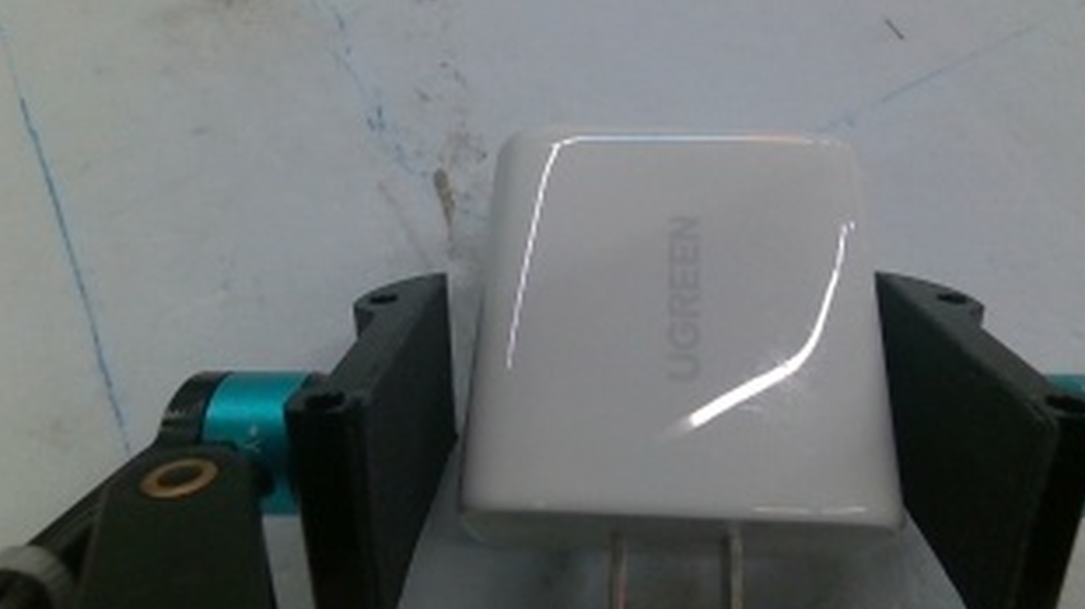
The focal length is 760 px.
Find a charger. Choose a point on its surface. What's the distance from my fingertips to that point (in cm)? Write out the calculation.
Where the fingertips would meet: at (656, 372), depth ≈ 11.4 cm
Charger: at (680, 400), depth ≈ 7.8 cm
Forward = object depth - fingertip depth = 7.8 - 11.4 = -3.6 cm
Right of the fingertips ≈ 0.0 cm
Down from the fingertips ≈ 0.1 cm
Total distance = √(forward² + right² + down²) = √((-3.6)² + 0.0² + 0.1²) = 3.6 cm
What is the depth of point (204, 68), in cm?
13.7
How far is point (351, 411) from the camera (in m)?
0.07
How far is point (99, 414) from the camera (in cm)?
11.0
